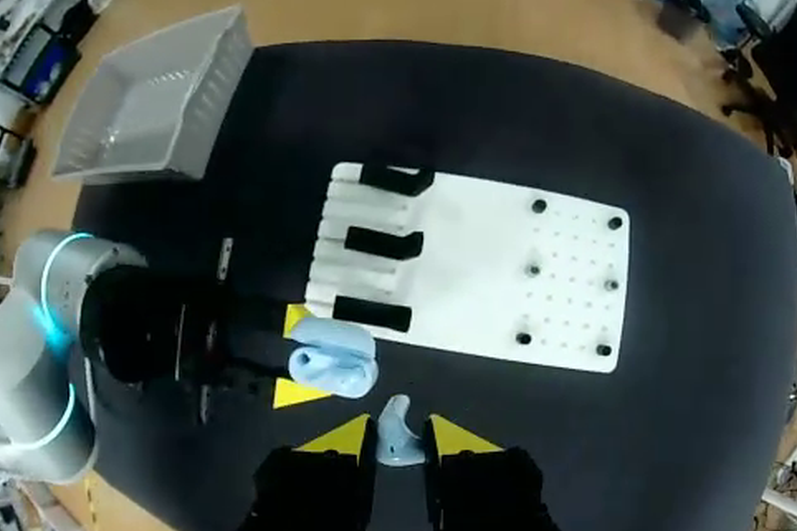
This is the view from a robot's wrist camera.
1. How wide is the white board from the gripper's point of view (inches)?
6.2
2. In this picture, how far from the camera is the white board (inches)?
11.8
